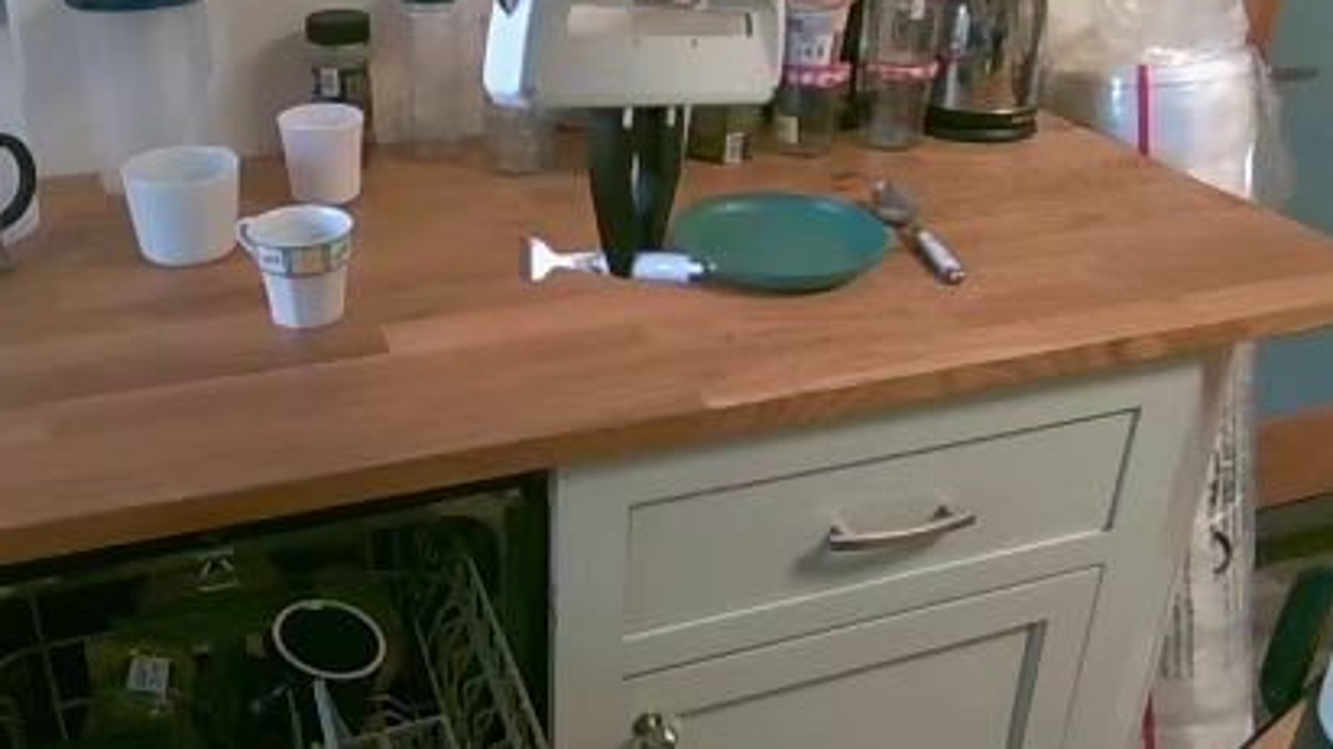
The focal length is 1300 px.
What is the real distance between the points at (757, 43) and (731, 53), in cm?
2.2
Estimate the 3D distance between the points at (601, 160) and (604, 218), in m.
0.035
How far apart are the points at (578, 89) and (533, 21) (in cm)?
4.7
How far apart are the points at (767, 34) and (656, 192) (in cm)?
11.8
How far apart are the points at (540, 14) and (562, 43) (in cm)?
2.2
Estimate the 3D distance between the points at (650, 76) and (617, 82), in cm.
2.4
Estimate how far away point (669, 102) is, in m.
0.733
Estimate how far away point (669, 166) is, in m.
0.749
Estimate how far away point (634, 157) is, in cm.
73.1
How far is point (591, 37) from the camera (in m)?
0.688
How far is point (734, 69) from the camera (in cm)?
75.6
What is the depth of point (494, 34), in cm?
68.1
